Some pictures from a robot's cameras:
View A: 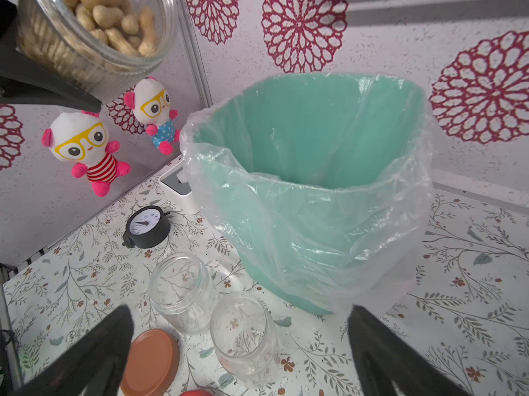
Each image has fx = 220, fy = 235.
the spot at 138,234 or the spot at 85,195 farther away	the spot at 85,195
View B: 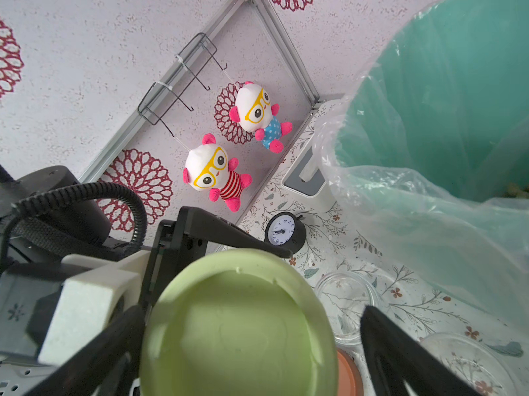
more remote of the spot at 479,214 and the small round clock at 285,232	the small round clock at 285,232
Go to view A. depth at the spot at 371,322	9 centimeters
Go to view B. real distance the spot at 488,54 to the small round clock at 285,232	38 centimeters
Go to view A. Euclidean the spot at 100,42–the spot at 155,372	37 centimeters
